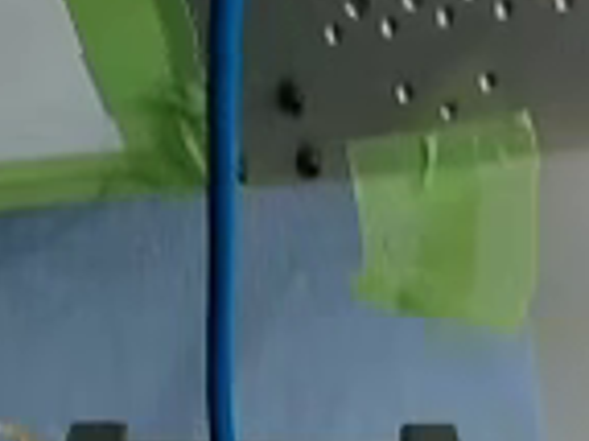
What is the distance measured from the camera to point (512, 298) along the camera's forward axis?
0.463 m

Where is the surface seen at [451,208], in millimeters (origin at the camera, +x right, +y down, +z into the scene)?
(62, -5, 497)

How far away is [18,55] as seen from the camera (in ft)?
1.536

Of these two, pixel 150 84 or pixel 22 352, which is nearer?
pixel 150 84

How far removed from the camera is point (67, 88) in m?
0.478

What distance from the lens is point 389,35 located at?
452 millimetres

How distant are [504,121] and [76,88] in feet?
0.535

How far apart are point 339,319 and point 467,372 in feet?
0.258

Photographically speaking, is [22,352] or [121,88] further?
[22,352]

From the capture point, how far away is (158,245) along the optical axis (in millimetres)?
610

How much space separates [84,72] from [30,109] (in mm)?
30

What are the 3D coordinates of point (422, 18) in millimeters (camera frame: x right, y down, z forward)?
(45, -71, 446)

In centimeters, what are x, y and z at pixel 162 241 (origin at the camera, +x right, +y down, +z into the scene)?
(-6.5, 1.0, 60.9)

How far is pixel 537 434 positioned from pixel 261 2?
0.329m

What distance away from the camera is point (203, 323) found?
63.2cm

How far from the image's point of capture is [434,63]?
1.504 feet

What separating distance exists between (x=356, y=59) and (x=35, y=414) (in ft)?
0.956

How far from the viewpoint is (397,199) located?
1.640 ft

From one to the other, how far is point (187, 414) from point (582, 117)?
0.921ft

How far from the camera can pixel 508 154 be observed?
1.588ft
